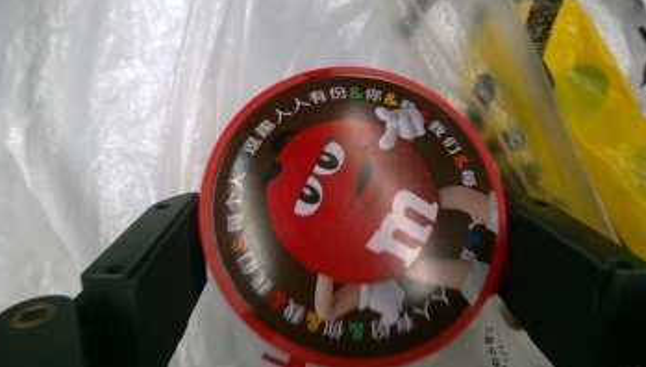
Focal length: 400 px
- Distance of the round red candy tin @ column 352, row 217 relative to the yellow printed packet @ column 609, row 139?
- 6.5 centimeters
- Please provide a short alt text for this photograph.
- A round, red-rimmed item with a red cartoon candy character and Chinese lettering sits between two black gripper jaws, with plastic packaging behind it.
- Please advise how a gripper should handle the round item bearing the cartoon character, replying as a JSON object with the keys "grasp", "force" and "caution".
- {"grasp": "Close the jaws on opposite sides of the round rim.", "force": "Apply gentle, even pressure.", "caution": "Avoid catching the surrounding plastic in the jaws."}
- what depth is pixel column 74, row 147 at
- 15.5 centimeters
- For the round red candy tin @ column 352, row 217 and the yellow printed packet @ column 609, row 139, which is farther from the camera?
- the yellow printed packet
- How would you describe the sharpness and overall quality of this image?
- The image is somewhat soft and low in resolution, although the main printed design remains recognizable.
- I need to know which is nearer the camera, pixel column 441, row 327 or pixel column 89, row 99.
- pixel column 441, row 327
